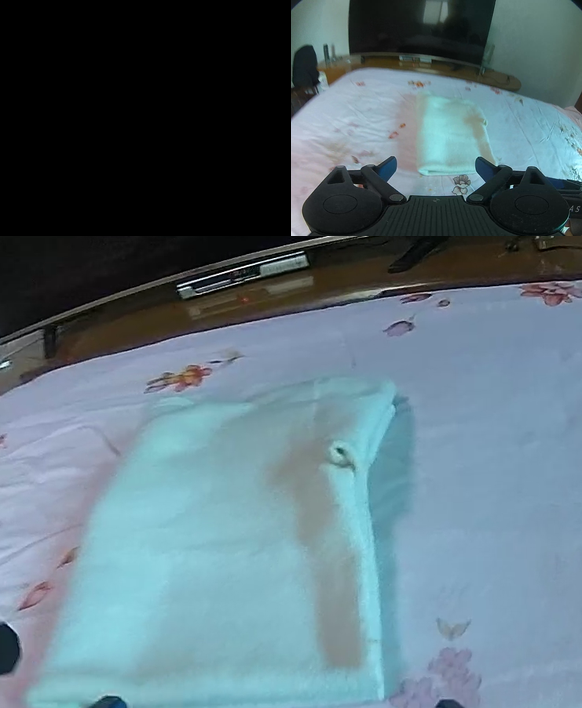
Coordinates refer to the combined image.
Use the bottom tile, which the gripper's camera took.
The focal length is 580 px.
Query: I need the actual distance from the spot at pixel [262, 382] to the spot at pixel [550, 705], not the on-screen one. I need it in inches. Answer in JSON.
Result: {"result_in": 15.6}
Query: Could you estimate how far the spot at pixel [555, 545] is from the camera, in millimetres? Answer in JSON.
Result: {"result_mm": 283}
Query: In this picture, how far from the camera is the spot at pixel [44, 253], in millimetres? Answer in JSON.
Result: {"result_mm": 1150}
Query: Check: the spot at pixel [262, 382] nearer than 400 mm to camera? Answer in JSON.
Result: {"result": false}
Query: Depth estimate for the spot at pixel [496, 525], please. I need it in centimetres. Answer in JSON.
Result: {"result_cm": 30.7}
